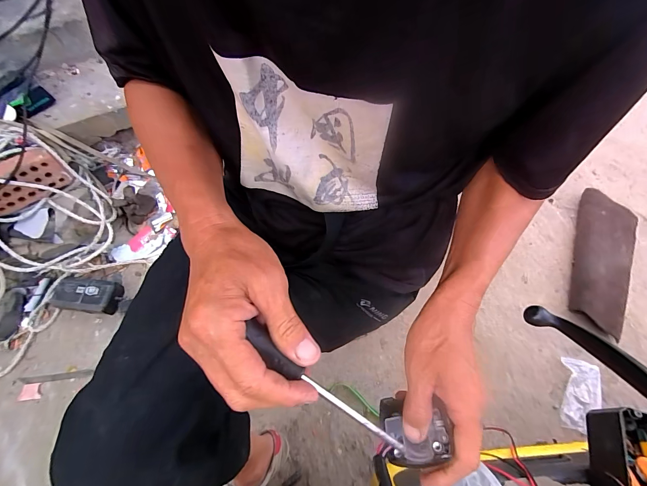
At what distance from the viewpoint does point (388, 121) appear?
0.721ft

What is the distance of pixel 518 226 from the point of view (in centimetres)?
31.8

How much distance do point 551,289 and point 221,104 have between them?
45.41 inches

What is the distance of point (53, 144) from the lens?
0.932m

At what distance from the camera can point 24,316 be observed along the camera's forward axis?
0.876 m

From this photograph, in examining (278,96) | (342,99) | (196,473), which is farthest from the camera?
(196,473)

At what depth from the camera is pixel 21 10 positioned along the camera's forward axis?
3.253ft

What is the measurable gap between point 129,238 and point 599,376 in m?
1.515

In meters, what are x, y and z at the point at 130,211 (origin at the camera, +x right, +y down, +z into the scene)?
(-0.645, -0.105, 1.007)

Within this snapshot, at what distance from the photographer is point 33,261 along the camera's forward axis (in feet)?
2.914

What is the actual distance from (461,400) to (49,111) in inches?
51.98

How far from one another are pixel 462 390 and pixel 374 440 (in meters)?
0.694

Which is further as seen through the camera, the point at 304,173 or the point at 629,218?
the point at 629,218

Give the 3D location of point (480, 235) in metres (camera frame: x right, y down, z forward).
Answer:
(0.161, -0.008, 0.315)

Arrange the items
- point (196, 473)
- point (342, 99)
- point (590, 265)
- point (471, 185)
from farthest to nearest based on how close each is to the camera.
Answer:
point (590, 265) → point (471, 185) → point (196, 473) → point (342, 99)

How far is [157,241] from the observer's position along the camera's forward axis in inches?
40.38

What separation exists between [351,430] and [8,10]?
66.12 inches

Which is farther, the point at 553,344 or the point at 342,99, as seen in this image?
the point at 553,344

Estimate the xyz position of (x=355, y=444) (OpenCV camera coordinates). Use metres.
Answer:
(0.086, 0.534, 0.805)

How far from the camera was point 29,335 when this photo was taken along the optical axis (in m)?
0.860

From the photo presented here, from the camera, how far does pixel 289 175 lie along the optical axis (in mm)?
308

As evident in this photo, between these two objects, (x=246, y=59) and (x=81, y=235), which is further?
(x=81, y=235)

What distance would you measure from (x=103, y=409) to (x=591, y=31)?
47.8 centimetres
